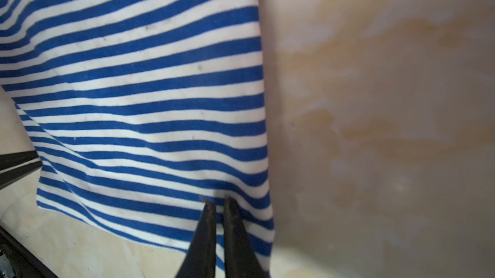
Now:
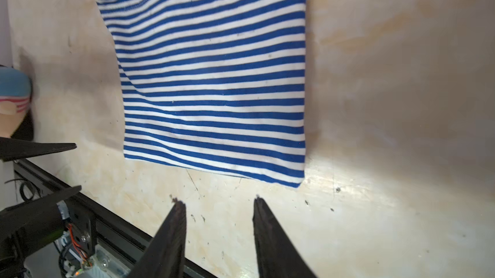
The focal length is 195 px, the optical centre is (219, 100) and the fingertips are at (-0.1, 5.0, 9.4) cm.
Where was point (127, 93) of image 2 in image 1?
[24, 120]
